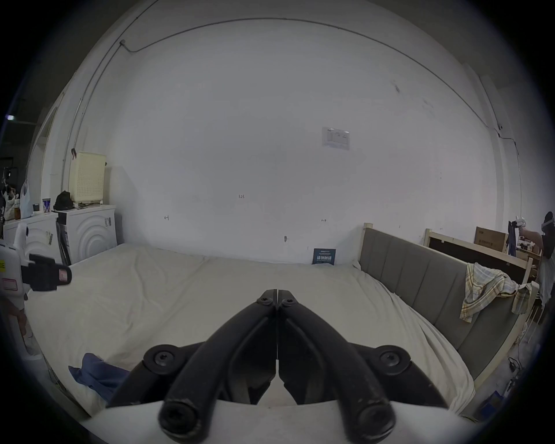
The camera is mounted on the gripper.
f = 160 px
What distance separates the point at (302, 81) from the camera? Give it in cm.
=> Approx. 102.6 centimetres.
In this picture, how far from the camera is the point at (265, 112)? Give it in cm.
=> Approx. 106.8 centimetres.
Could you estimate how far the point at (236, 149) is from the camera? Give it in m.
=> Approx. 1.105 metres.
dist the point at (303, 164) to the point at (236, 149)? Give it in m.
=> Approx. 0.499 metres.
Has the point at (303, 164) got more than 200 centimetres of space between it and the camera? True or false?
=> False.
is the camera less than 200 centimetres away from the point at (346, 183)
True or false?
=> True.
